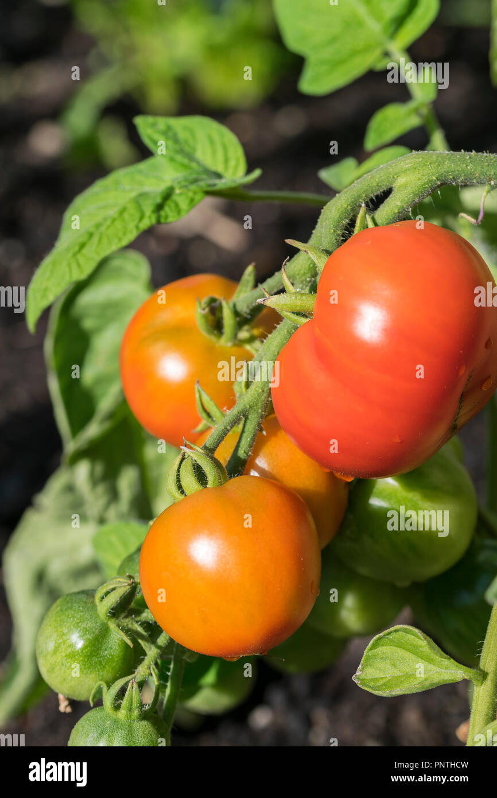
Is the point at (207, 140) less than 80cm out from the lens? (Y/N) Y
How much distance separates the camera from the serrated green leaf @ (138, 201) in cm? 44.3cm
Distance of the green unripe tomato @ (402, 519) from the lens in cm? 42.1cm
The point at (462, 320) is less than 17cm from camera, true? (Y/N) N
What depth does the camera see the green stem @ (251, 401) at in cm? 37.5cm
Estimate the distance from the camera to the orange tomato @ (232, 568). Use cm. 34.7cm
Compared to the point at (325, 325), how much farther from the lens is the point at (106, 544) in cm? 11.3cm
